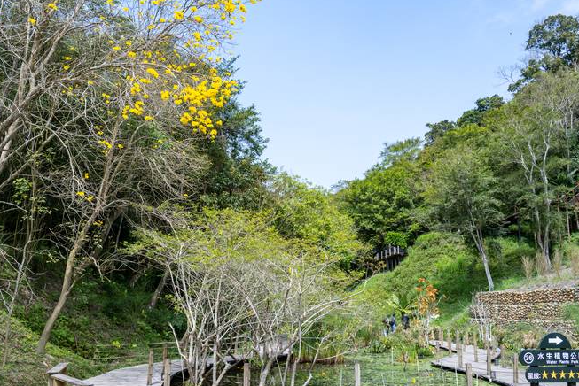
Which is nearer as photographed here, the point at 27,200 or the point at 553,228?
the point at 27,200

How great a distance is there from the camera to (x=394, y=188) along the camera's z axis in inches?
1482

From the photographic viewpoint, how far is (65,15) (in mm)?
9206

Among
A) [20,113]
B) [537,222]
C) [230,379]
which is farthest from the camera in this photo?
[537,222]

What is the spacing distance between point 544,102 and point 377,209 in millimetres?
13670

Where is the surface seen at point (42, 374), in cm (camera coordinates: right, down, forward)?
(-459, 336, 956)

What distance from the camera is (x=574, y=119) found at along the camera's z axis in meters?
29.0

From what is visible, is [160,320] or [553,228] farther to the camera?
[553,228]

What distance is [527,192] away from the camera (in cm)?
2427

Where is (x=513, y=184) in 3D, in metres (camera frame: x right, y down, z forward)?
(10.87, -0.40, 25.09)

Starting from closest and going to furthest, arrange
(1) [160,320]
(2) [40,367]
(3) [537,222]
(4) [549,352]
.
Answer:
(4) [549,352], (2) [40,367], (1) [160,320], (3) [537,222]

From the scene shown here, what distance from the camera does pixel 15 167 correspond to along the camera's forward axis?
12.8m

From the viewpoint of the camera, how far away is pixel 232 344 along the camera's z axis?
12.3m

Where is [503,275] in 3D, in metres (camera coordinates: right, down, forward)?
(10.33, 4.02, 24.94)

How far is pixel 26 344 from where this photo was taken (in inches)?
422

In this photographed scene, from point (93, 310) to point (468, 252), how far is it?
19580 millimetres

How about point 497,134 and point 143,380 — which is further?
point 497,134

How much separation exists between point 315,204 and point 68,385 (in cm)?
1433

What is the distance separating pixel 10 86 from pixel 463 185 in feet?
62.7

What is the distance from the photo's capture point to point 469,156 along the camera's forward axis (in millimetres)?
24392

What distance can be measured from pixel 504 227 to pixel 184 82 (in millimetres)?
24510

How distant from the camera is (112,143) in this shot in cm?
1027

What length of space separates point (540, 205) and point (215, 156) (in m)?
15.4
